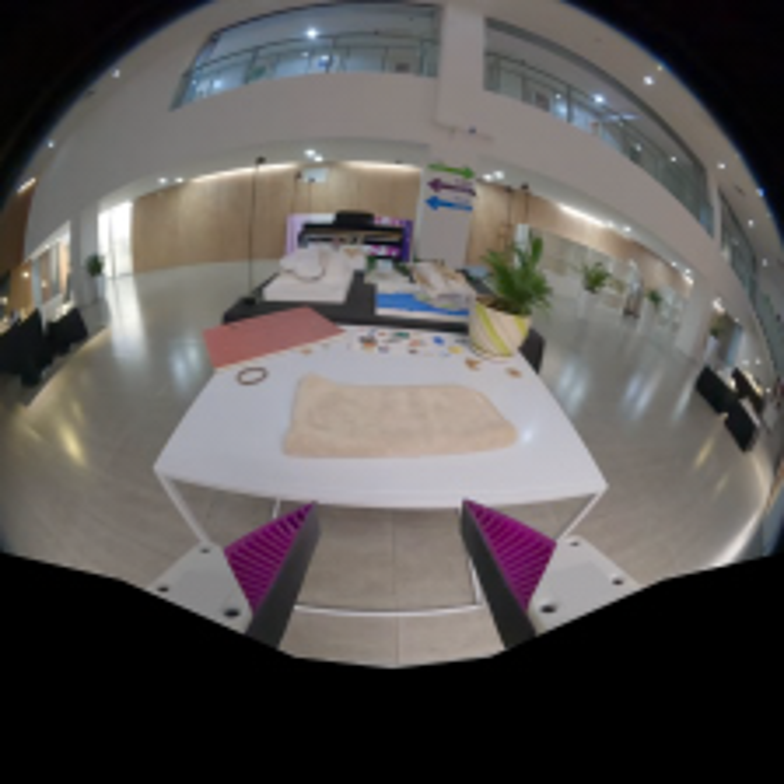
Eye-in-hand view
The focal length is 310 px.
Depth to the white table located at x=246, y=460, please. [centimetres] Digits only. 43.6
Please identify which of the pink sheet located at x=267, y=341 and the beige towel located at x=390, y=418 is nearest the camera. beige towel
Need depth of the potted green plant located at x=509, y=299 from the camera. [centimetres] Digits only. 72.8
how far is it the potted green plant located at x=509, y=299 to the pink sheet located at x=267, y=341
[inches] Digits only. 25.2
